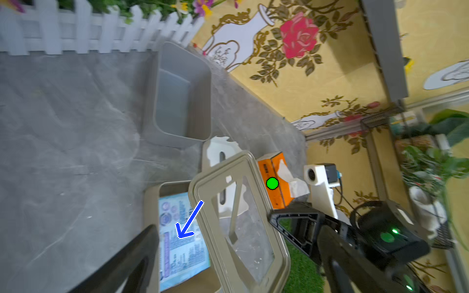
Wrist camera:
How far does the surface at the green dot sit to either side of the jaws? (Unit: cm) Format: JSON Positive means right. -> {"right_cm": 11.5}
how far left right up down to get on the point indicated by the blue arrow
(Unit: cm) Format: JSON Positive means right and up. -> {"right_cm": -10.0, "up_cm": -18.8}
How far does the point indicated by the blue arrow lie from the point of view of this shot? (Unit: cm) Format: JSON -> {"estimate_cm": 29.6}
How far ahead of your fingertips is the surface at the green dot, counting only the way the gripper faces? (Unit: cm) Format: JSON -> {"estimate_cm": 33.6}
